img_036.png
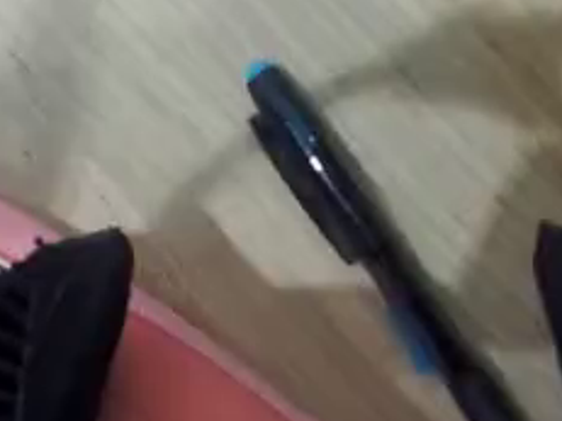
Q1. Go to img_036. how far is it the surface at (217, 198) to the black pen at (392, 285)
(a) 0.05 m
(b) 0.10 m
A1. a

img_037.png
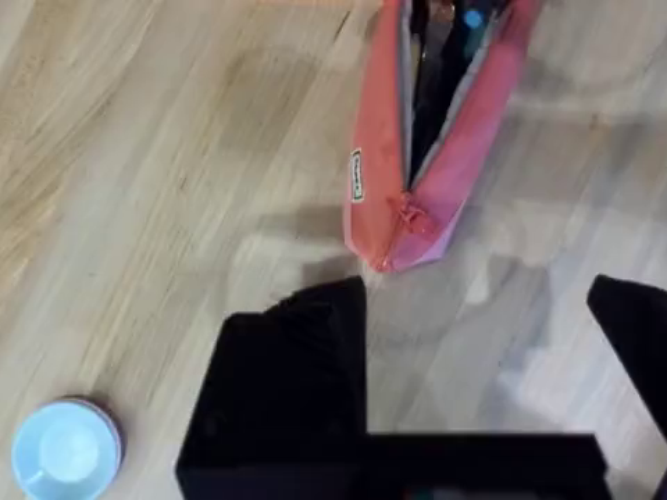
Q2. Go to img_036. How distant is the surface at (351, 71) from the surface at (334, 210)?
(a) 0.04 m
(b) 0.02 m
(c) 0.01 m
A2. a

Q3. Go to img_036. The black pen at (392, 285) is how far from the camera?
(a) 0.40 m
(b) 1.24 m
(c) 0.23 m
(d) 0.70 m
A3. c

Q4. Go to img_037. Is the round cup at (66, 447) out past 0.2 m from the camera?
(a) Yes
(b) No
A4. a

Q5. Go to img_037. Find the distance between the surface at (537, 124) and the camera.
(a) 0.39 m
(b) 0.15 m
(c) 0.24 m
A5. a

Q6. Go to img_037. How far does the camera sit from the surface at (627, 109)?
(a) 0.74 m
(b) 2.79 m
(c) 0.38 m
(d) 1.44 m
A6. c

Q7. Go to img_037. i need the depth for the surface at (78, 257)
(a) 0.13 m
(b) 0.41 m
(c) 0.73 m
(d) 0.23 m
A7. b

